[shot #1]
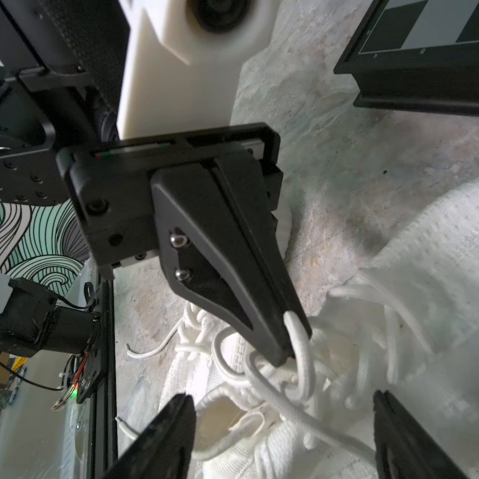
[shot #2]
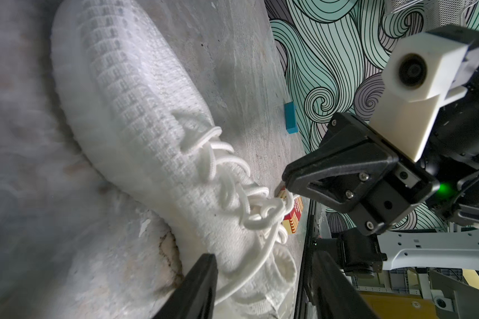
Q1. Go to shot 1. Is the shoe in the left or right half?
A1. right

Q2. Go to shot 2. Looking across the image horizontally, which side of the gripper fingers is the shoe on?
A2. left

